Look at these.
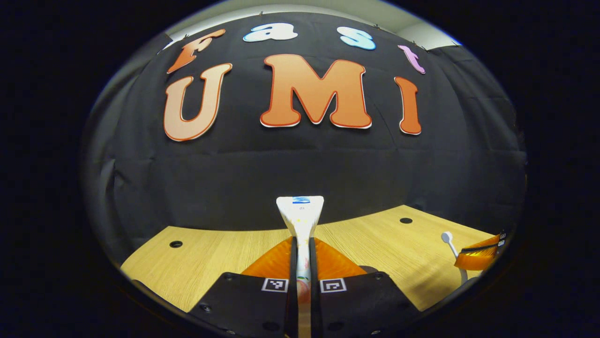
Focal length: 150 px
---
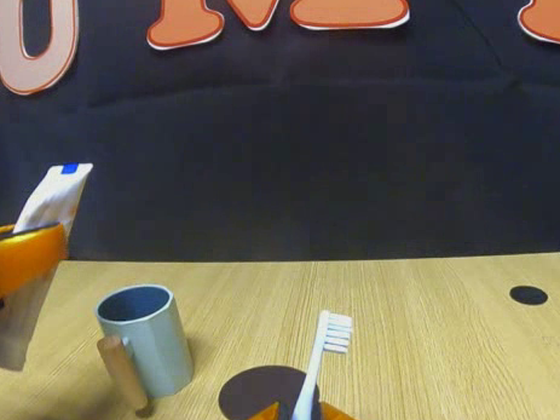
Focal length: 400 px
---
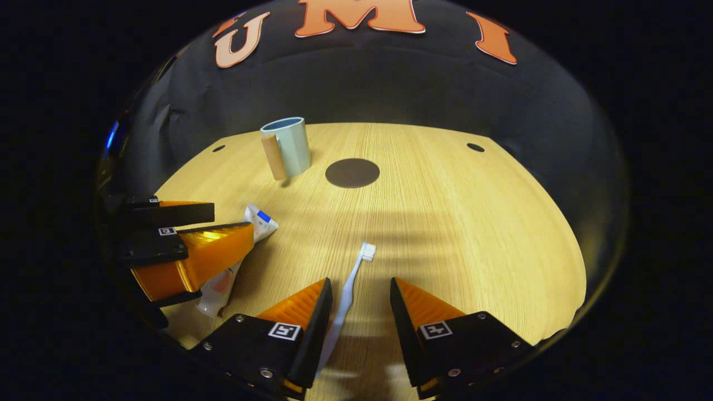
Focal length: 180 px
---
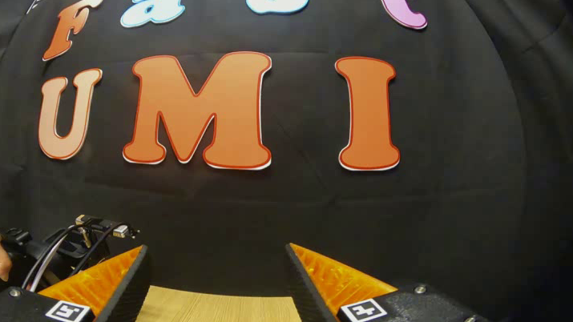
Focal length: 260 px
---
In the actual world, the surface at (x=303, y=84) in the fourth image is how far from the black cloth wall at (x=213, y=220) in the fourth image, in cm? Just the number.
39.6
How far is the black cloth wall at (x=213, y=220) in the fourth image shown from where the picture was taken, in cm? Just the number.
53.7
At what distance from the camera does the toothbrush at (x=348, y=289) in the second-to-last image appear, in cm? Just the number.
14.3
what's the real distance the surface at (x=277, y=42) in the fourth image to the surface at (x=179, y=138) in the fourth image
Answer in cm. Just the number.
35.0
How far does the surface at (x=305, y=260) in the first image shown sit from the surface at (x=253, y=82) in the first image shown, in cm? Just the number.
54.5
